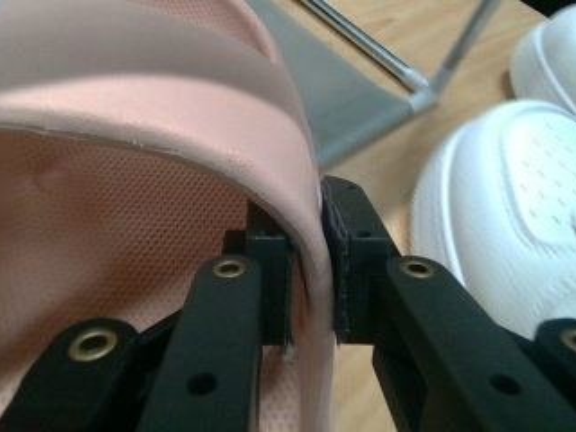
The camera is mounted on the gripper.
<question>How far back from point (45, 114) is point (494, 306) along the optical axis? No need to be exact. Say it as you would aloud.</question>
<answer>eighty-two millimetres</answer>
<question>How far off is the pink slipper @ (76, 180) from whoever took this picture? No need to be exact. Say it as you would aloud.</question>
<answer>one hundred forty-five millimetres</answer>
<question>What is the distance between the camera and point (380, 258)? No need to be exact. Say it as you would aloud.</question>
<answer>eighty millimetres</answer>
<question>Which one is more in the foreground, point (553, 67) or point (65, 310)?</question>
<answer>point (65, 310)</answer>
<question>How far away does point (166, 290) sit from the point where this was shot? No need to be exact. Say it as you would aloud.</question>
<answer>one hundred thirty-nine millimetres</answer>
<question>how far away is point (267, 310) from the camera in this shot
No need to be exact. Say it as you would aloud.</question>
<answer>eighty-one millimetres</answer>
